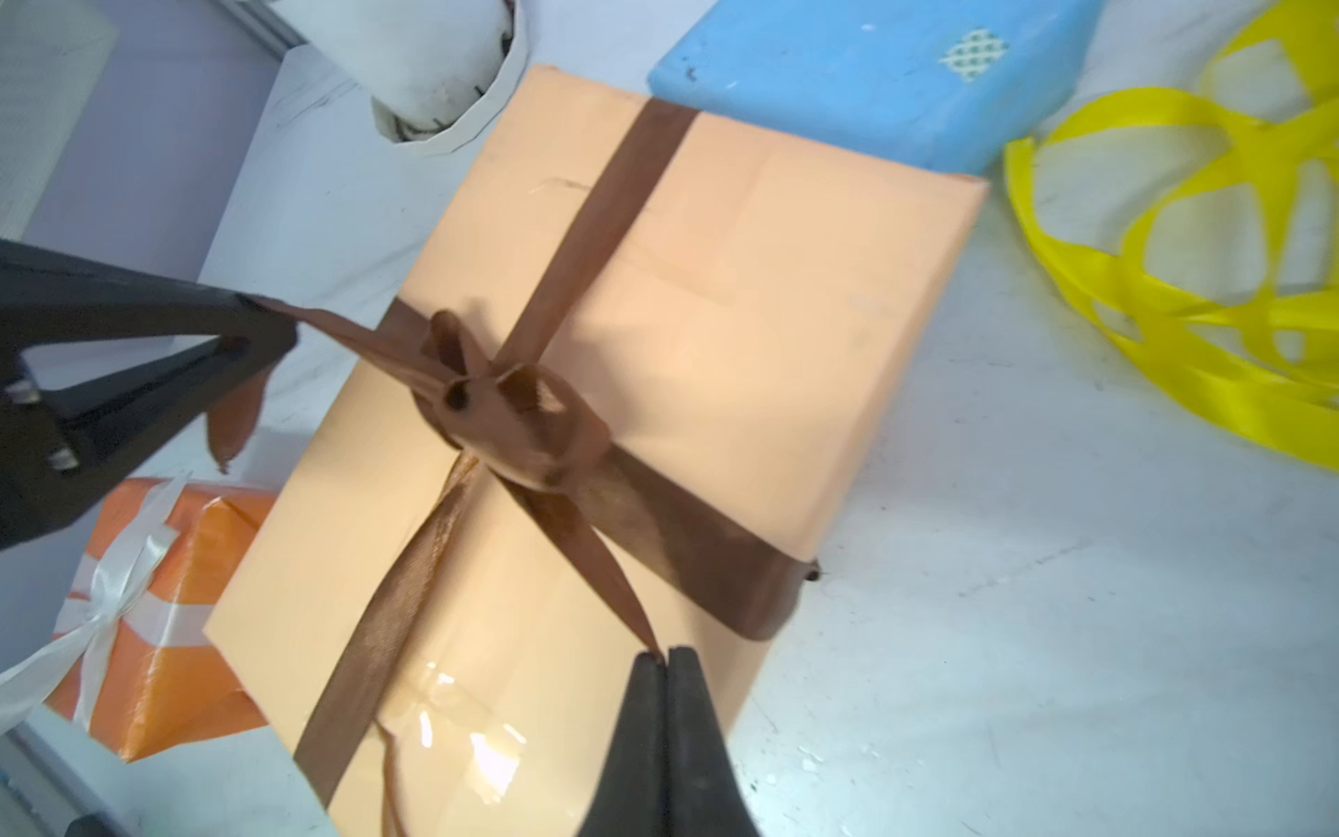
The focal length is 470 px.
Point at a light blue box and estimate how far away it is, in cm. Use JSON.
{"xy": [918, 82], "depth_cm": 18.4}
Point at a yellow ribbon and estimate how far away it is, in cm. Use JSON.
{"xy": [1178, 358], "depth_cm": 18.7}
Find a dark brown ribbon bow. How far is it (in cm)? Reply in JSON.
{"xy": [546, 463], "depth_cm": 11.8}
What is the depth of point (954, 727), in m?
0.195
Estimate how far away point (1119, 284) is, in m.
0.207
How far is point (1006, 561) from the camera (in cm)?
20.2
